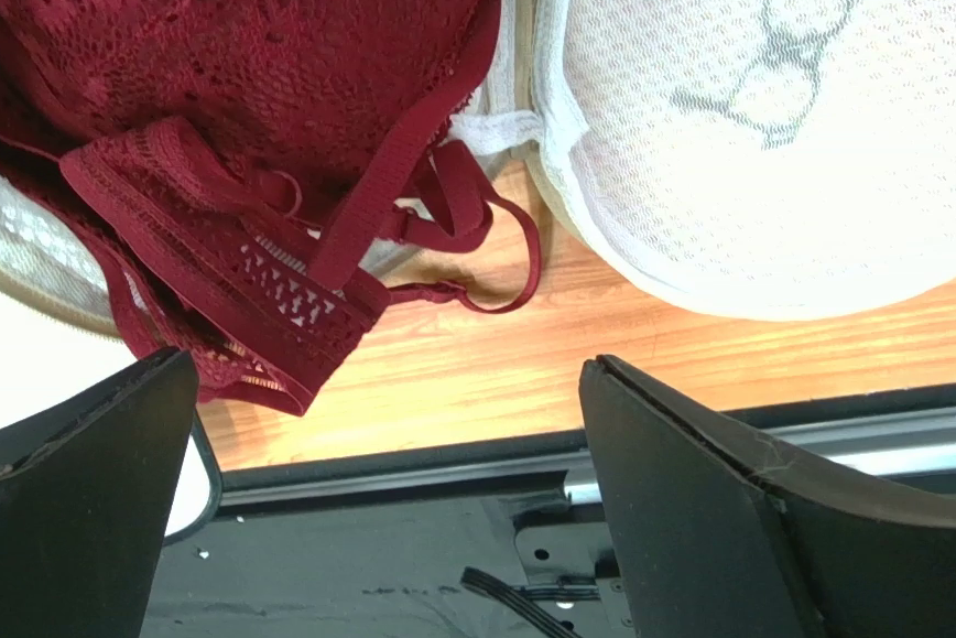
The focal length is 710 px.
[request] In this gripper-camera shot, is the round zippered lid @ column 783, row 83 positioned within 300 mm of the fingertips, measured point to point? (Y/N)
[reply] Y
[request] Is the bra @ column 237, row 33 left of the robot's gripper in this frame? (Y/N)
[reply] Y
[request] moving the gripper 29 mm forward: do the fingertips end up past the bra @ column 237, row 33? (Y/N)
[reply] N
